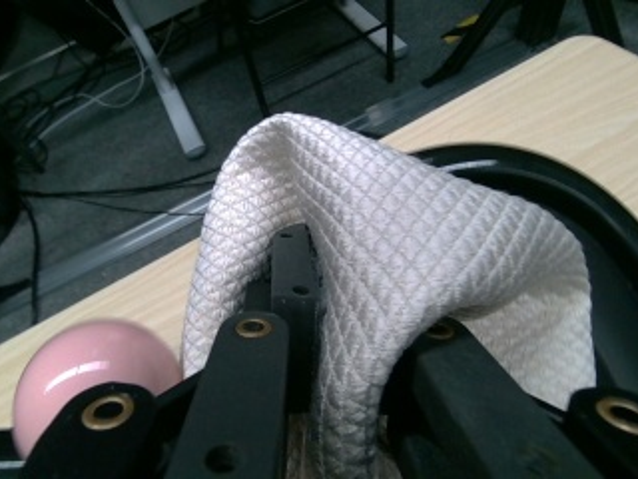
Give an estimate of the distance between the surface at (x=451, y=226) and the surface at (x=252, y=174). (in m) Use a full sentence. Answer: From the surface at (x=451, y=226) to the surface at (x=252, y=174) it is 0.065 metres.
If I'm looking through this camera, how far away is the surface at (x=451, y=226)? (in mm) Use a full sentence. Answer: The surface at (x=451, y=226) lies at roughly 81 millimetres from the camera.
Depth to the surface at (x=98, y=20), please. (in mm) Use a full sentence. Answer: The distance from the camera to the surface at (x=98, y=20) is 1595 millimetres.
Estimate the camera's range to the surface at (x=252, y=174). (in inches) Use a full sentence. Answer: The estimated depth of the surface at (x=252, y=174) from the camera is 5.0 inches.
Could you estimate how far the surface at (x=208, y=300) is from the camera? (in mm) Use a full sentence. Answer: Along the camera's viewing axis, the surface at (x=208, y=300) is 124 millimetres out.
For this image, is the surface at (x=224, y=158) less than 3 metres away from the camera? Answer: Yes.
